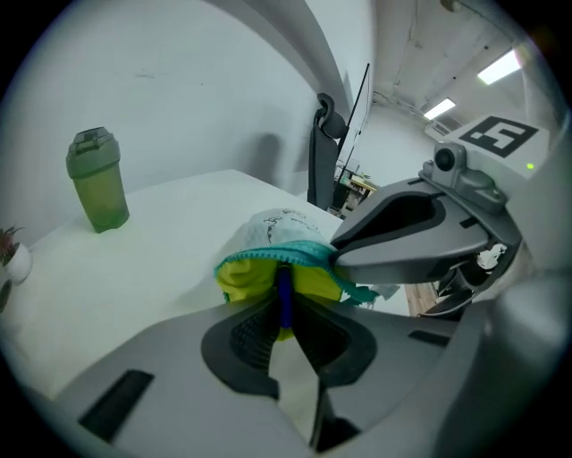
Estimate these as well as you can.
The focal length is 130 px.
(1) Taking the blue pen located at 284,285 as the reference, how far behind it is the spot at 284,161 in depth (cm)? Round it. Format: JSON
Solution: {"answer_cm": 82}
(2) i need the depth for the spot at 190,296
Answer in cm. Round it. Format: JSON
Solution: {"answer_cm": 11}
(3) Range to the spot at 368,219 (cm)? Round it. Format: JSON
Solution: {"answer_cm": 9}
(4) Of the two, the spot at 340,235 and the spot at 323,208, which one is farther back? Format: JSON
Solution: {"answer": "spot at 323,208"}
